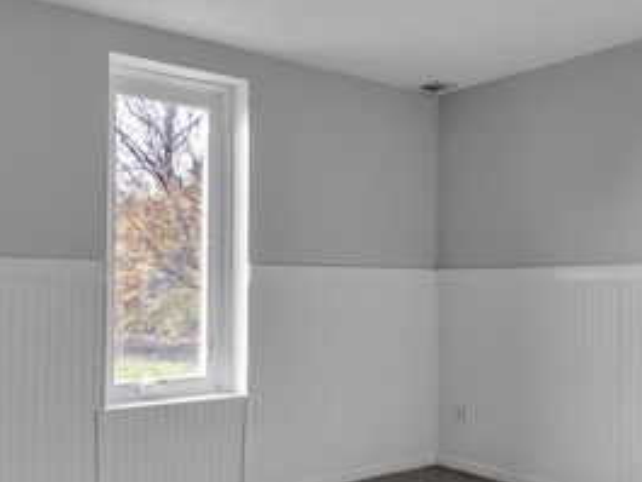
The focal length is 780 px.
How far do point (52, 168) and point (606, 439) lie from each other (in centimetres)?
298

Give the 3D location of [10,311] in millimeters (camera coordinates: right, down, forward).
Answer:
(-1276, 294, 3170)

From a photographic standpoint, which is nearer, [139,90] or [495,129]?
[139,90]

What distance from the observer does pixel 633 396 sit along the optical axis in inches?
152

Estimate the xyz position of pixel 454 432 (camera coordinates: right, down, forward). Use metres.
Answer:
(0.82, 1.18, 4.74)

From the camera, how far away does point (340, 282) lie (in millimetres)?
4397

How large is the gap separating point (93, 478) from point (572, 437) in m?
2.45

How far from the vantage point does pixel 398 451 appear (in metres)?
4.64

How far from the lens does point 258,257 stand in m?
4.04

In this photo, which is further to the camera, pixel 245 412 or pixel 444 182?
pixel 444 182

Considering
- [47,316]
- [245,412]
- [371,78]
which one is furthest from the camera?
[371,78]

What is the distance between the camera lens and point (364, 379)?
4482mm

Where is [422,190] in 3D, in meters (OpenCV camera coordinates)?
(0.63, -0.30, 4.90)

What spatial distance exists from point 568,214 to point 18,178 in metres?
2.76

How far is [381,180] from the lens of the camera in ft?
15.3

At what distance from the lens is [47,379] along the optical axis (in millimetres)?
3240

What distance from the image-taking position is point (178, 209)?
3.89 m

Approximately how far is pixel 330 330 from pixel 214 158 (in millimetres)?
1139

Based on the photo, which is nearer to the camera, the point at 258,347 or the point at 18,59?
the point at 18,59

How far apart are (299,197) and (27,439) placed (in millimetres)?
1874

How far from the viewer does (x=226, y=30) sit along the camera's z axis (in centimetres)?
374

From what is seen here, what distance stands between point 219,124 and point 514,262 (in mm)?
1829

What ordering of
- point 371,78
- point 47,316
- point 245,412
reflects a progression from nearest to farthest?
point 47,316, point 245,412, point 371,78
